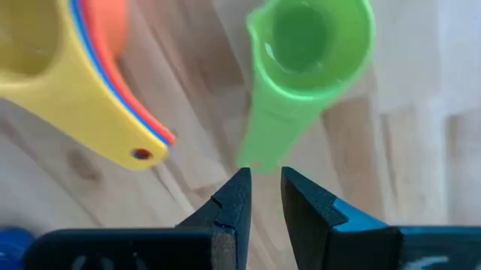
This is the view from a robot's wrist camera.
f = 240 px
fingers to the yellow handle located at (64, 94) forward along the tool axis (millimeters): 15
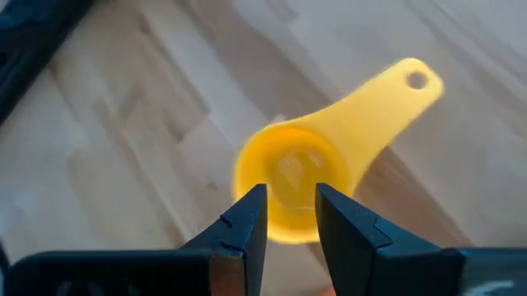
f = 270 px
fingers to the yellow measuring cup located at (319, 148) forward along the tool axis (millimeters): 62
